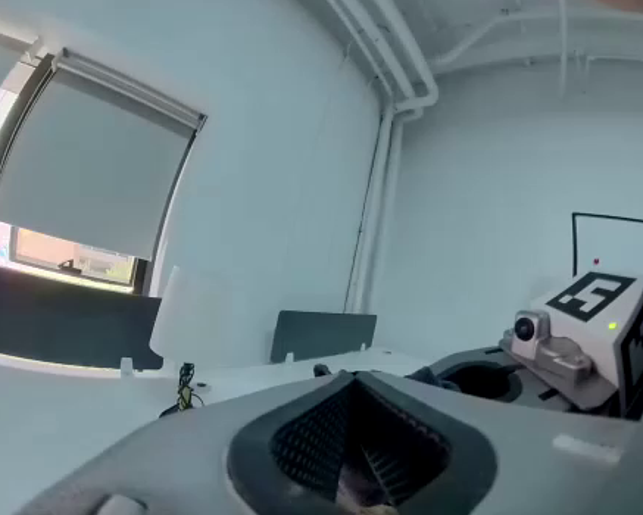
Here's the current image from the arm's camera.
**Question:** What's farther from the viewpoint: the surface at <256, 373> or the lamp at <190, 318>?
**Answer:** Probably the surface at <256, 373>.

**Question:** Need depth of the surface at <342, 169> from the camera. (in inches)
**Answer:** The camera is 51.6 in from the surface at <342, 169>.

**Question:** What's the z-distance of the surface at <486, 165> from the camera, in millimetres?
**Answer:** I'd say 1190 mm.

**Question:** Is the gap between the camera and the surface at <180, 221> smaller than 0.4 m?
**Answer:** no

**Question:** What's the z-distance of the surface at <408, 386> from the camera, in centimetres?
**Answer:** Approximately 8.5 cm.

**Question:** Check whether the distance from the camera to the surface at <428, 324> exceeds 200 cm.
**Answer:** no

